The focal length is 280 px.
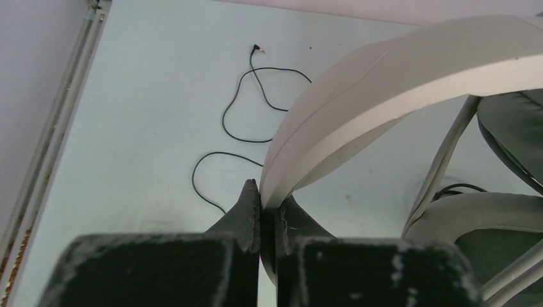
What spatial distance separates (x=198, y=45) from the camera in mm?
570

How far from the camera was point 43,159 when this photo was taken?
1.586 feet

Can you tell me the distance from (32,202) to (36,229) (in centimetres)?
5.5

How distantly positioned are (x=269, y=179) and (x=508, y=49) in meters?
0.08

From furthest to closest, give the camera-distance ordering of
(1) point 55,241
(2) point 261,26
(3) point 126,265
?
(2) point 261,26 > (1) point 55,241 > (3) point 126,265

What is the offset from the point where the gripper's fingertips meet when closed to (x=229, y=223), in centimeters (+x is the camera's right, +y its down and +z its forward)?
(-1.2, 0.5, -6.0)

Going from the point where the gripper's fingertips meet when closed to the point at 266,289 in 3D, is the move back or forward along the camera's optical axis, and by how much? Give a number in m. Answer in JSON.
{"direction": "forward", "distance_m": 0.276}

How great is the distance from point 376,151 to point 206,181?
32.4 cm

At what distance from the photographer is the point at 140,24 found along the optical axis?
57.1 cm

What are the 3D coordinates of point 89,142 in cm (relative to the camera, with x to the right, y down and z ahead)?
(-31.8, -2.1, 47.4)

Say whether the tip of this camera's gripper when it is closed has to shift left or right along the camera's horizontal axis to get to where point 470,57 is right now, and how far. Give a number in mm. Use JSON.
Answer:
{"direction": "right", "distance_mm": 56}

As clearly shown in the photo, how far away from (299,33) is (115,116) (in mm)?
415

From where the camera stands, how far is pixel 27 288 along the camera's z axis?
389 millimetres

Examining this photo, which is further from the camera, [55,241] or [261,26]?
[261,26]

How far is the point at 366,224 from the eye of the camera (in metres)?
0.48

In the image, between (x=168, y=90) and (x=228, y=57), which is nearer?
(x=168, y=90)

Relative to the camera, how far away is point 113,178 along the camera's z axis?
0.46 meters

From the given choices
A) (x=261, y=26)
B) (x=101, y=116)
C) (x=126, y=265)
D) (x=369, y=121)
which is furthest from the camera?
(x=261, y=26)

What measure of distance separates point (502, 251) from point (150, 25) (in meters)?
0.66

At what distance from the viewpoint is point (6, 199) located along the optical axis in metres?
0.45

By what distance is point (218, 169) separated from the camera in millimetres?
484

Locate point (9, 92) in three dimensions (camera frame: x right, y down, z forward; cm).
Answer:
(-42.5, -9.9, 43.9)

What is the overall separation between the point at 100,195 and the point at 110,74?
0.23 m

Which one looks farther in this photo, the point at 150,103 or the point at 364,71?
the point at 150,103

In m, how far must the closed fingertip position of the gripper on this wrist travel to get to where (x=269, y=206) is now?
0.05

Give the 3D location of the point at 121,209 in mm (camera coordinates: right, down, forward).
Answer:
(-246, 89, 442)

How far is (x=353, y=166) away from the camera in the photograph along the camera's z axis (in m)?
0.52
